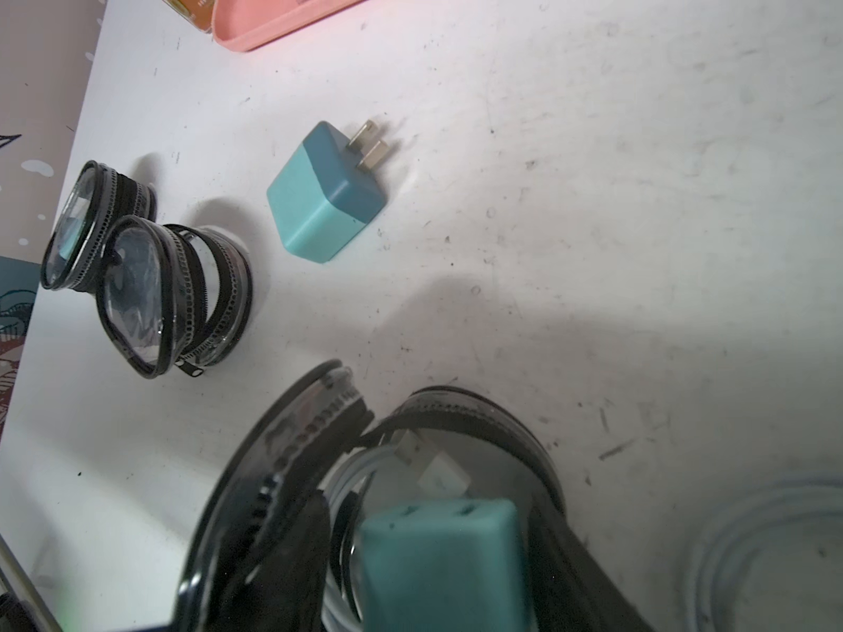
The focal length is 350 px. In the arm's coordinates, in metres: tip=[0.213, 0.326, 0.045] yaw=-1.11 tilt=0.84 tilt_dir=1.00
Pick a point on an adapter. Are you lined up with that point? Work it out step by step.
Adapter: pixel (441, 563)
Where the gripper would land if it went straight down: (430, 514)
Error right in the picture ≈ 0.008 m
Error up in the picture ≈ -0.006 m
Picture right, in the arm's axes = (cos(yaw), sin(yaw)) = (cos(-1.11), sin(-1.11)) = (0.445, -0.896)
Picture up, in the arm's axes = (-sin(yaw), cos(yaw)) = (0.896, 0.445)
Move = error right * picture right + error up * picture up = 0.008 * (0.445, -0.896) + (-0.006) * (0.896, 0.445) = (-0.002, -0.010) m
Goal = tip + move = (0.213, 0.326) + (-0.002, -0.010) = (0.211, 0.316) m
Length of the move = sqrt((-0.002)^2 + (-0.010)^2) = 0.010 m
Lined up (within 0.02 m)? 0.010 < 0.02, so yes
